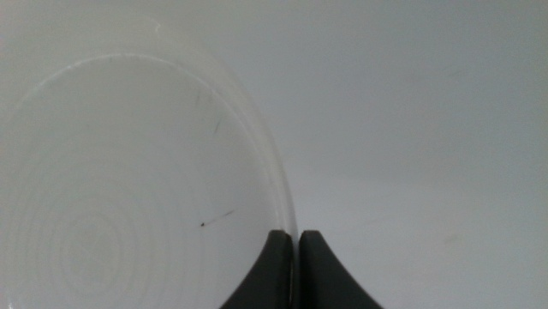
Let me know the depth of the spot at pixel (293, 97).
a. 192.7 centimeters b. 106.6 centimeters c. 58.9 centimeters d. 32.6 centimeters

d. 32.6 centimeters

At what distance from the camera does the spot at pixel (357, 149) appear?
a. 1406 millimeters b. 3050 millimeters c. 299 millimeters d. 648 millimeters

c. 299 millimeters

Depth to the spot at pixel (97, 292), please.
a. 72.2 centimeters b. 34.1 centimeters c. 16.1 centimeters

c. 16.1 centimeters

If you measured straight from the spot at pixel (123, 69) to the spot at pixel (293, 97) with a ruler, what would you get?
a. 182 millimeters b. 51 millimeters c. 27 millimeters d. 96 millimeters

a. 182 millimeters

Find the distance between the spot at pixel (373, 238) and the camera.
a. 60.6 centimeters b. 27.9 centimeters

b. 27.9 centimeters

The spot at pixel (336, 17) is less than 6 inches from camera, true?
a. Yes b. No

b. No

